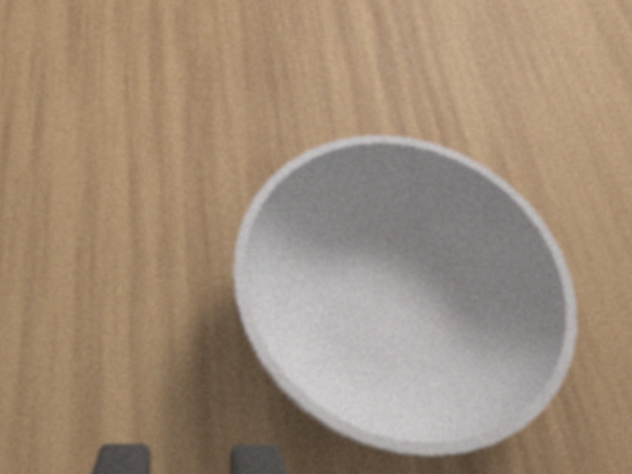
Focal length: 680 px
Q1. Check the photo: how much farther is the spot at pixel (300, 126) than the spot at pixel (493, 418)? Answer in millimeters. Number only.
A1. 62

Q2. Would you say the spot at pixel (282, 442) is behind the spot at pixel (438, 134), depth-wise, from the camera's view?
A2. no

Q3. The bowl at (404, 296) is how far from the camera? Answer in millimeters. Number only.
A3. 236

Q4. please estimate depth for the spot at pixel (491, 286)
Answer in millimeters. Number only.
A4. 237

